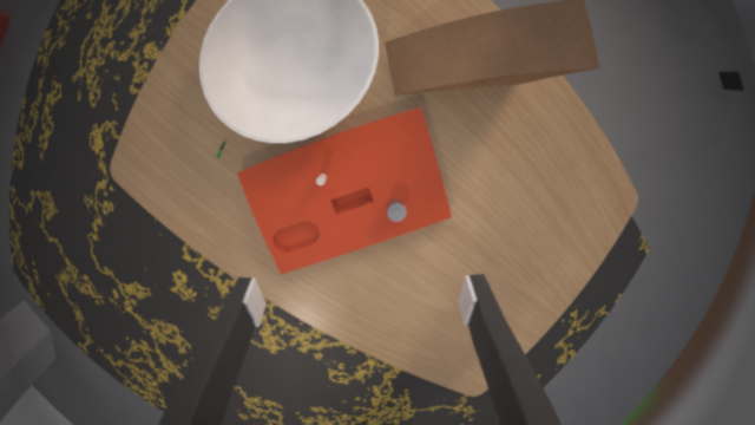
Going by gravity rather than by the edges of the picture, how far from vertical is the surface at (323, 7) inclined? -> 45 degrees.
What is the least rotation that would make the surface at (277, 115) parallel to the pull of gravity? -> 49 degrees.
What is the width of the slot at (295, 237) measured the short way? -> 2.4 cm.
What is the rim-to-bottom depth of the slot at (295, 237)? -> 0.6 cm.
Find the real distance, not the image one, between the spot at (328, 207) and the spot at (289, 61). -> 13.9 cm.
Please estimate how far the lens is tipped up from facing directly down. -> 16 degrees.
